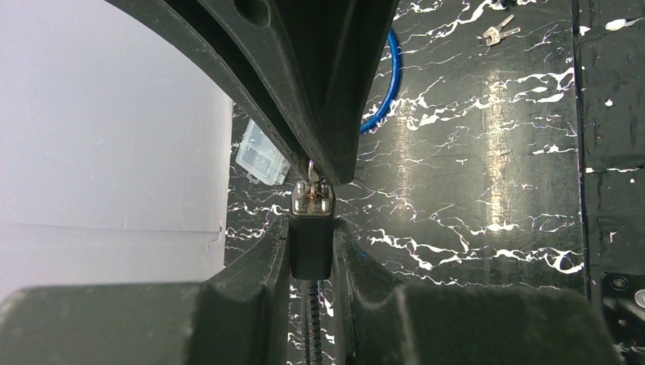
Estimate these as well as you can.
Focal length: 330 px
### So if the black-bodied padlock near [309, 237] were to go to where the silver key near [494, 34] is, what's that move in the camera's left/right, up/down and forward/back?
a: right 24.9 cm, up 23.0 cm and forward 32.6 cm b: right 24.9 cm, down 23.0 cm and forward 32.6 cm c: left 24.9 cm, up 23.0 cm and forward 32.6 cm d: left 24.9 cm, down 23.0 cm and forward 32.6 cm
a

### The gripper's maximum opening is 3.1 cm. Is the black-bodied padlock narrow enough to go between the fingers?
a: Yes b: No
a

